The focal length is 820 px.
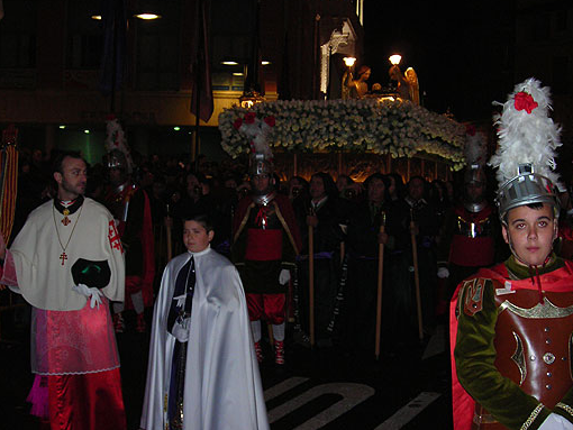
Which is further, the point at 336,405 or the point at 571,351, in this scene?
the point at 336,405

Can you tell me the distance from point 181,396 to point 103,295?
982mm

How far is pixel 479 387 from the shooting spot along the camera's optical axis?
342 centimetres

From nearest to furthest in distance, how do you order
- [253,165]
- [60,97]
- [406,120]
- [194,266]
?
1. [194,266]
2. [253,165]
3. [406,120]
4. [60,97]

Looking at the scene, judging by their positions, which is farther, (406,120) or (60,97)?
(60,97)

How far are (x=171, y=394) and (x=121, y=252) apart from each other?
3.86 ft

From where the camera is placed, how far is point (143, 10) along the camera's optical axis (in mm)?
29655

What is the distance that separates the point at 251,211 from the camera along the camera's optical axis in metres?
9.69

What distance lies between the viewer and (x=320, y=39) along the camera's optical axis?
34425 mm

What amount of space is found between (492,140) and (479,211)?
8915mm

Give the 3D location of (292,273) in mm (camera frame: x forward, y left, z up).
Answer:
(9790, -74, -699)

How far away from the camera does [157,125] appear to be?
95.9 ft

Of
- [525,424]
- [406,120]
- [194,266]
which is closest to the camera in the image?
[525,424]

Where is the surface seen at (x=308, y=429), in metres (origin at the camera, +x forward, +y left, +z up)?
(6.72, -0.18, -1.76)

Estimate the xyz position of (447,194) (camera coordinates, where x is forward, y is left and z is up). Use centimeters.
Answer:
(1689, -333, 42)

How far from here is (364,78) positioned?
18.1 m

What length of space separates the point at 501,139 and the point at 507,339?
924mm

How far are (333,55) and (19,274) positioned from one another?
121 ft

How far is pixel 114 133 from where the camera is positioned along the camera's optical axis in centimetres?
1108

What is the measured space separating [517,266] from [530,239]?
0.15m

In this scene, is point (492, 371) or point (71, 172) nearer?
point (492, 371)

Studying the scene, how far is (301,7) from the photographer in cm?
3324

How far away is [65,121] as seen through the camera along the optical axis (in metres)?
29.6
